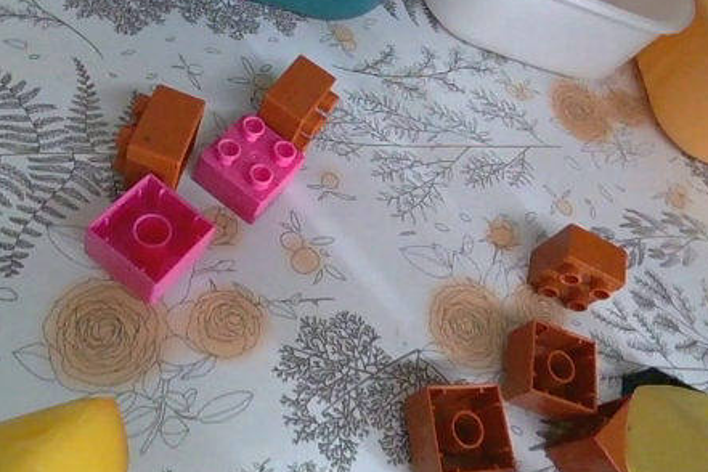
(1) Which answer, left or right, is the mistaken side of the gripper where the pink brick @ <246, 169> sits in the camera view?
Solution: right
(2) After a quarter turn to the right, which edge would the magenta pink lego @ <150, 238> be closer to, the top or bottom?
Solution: top
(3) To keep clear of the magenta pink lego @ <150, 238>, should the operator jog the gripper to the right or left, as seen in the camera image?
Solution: right
